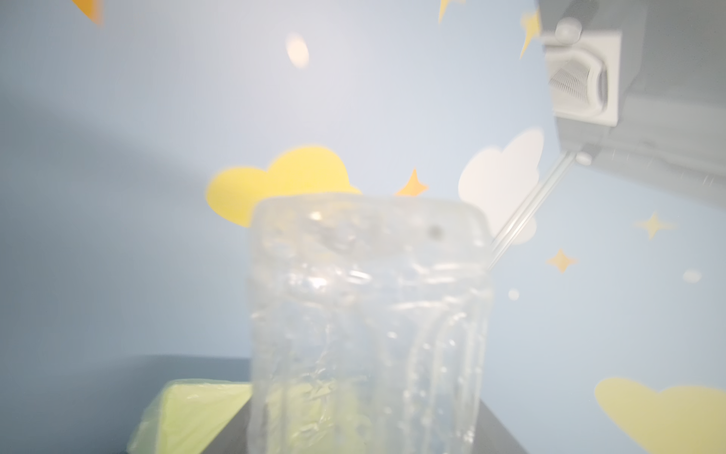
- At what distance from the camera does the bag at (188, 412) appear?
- 28.0cm
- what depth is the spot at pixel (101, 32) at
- 17.3cm
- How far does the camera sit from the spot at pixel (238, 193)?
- 27.7cm
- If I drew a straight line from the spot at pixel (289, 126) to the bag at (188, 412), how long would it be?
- 31.3cm
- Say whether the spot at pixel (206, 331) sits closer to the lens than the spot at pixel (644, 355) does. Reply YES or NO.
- YES
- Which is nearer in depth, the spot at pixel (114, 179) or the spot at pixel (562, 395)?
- The spot at pixel (114, 179)
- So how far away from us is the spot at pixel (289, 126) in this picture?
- 26.8cm
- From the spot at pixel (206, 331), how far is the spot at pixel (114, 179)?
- 21.5cm
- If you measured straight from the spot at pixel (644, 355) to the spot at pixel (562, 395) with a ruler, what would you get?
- 16.7cm
